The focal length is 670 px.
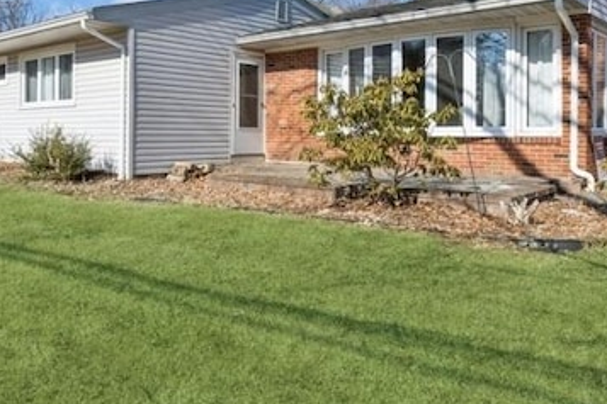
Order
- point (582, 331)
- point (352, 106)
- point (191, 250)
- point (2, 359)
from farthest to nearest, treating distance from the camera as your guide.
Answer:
point (352, 106) → point (191, 250) → point (582, 331) → point (2, 359)

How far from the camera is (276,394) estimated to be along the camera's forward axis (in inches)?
129

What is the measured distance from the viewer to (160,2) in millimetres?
10950

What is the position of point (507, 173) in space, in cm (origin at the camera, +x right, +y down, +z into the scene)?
(281, -42, 987)

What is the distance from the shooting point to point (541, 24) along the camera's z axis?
9.64m

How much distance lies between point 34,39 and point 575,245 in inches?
382

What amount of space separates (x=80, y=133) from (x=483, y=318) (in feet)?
29.6

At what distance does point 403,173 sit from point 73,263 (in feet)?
14.0

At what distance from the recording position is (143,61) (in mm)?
10904

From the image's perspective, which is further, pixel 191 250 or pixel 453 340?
pixel 191 250

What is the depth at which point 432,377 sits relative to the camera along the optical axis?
3562 mm

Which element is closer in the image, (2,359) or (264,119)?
(2,359)

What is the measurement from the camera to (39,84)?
501 inches

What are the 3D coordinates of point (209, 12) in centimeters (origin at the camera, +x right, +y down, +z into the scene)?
(-171, -349, 1203)

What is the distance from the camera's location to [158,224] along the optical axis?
273 inches

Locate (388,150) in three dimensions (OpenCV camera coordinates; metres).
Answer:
(0.98, -0.62, 8.08)

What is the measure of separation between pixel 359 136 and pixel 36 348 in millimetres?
5252

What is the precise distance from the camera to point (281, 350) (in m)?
3.79

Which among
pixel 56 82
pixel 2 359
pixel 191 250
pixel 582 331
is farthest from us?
pixel 56 82

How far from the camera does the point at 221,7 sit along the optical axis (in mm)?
12248

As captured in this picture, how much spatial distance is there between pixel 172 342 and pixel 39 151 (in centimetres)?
794

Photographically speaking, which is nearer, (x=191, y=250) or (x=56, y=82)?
(x=191, y=250)

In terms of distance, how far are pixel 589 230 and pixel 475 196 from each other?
50.6 inches
